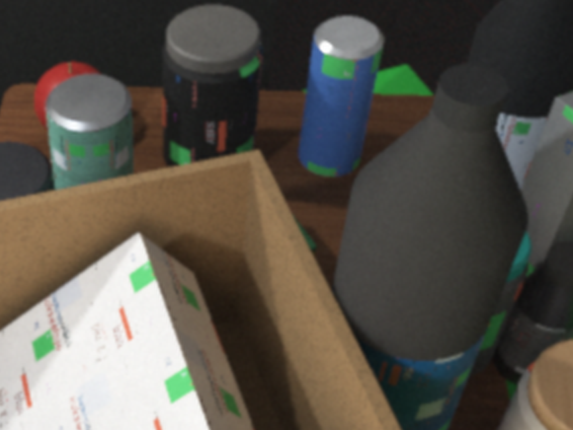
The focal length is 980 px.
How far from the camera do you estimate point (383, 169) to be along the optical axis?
514mm

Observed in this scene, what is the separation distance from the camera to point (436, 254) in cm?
50.1

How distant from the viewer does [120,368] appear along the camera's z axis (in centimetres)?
57.5

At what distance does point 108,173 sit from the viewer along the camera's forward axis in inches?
29.85

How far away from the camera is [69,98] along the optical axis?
73.8 centimetres

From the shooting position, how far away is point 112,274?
61.3 centimetres

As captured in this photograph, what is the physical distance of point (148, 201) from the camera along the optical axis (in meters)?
0.629

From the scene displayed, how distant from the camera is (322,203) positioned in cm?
85.4
